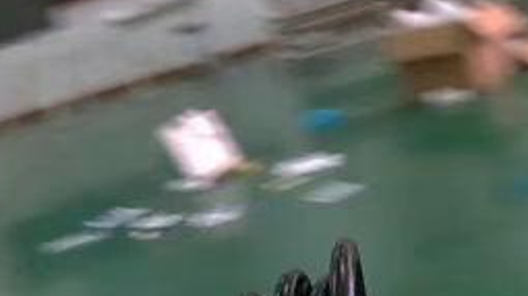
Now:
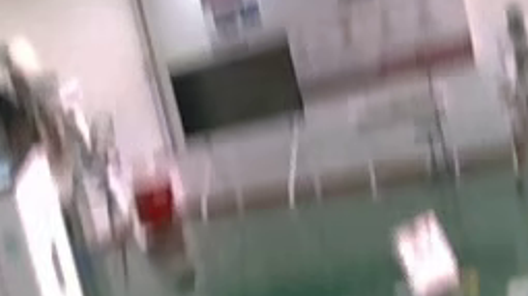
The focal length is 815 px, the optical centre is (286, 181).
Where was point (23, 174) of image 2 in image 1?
out of view
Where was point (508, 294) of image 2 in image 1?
[284, 171]
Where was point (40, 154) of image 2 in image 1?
out of view
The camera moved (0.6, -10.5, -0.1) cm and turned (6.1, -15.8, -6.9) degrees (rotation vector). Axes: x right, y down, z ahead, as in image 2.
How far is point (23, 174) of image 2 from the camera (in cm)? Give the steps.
Match in image 1: out of view, so can't triangulate
Depth by eye ≈ 304.8 cm
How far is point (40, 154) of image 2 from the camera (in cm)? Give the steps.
Match in image 1: out of view, so can't triangulate
Depth by eye ≈ 314.5 cm
